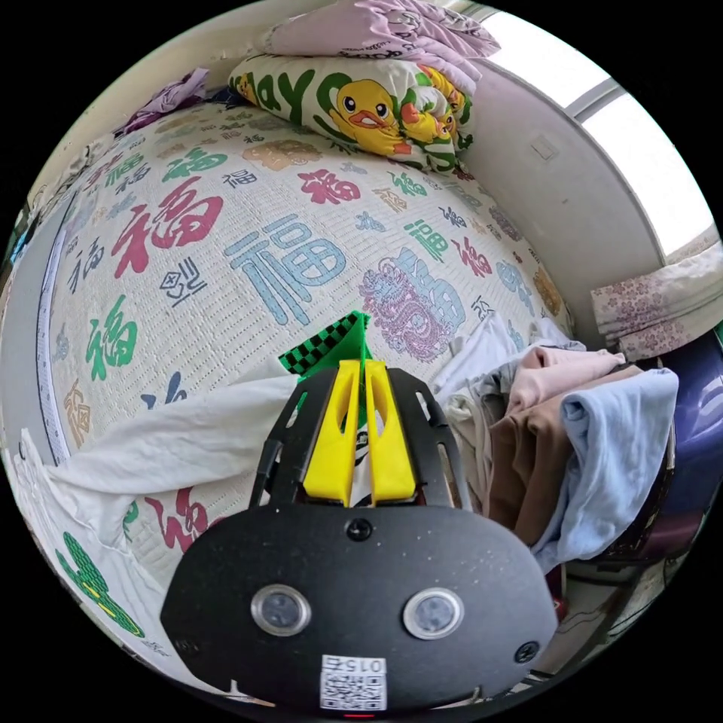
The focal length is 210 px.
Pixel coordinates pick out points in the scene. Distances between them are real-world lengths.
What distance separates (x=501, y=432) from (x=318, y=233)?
373 mm

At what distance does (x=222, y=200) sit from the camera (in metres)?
0.262

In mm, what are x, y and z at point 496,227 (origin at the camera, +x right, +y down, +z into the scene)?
(484, -500, 580)

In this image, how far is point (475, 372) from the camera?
0.306 metres

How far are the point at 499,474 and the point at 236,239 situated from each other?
475 mm

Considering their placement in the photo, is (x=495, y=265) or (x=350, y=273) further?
(x=495, y=265)

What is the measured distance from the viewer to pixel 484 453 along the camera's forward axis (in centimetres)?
25.8

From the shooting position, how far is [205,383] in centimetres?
20.7

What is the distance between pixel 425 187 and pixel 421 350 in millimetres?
552

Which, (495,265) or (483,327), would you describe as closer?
(483,327)

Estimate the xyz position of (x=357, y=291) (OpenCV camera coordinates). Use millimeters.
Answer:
(-9, -111, 303)

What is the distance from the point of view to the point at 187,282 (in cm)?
21.9

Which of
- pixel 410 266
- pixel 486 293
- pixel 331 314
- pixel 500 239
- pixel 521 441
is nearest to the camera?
pixel 521 441

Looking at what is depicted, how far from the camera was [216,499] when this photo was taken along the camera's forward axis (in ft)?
0.588

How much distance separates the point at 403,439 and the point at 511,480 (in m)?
0.208

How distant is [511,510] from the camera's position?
187mm

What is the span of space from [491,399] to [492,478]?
0.101 meters

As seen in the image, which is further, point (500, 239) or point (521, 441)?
point (500, 239)

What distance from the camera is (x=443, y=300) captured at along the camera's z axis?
362 mm

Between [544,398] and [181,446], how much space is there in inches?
15.01

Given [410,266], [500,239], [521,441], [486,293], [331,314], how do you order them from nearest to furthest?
[521,441]
[331,314]
[410,266]
[486,293]
[500,239]

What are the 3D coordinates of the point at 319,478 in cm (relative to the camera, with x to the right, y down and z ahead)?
(-1.4, 3.6, 6.2)

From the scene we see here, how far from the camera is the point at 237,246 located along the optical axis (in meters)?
0.256
